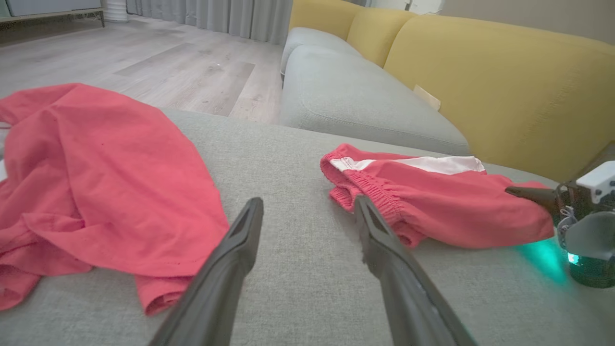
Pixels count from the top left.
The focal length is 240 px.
**If I drew a straight line from the shorts at (446, 211) to the red shirt at (96, 182), how long would it be?**
29.2 centimeters

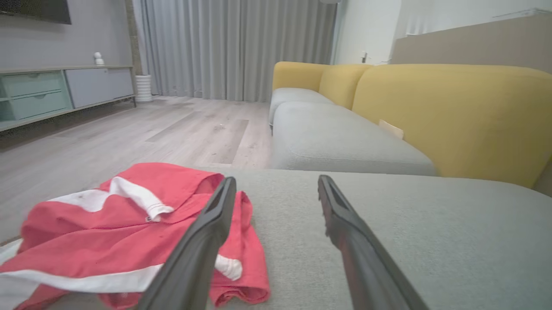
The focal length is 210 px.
**If I drew a straight line from the garment at (129, 232) to the point at (59, 82), how long would it be?**
218.9 centimeters

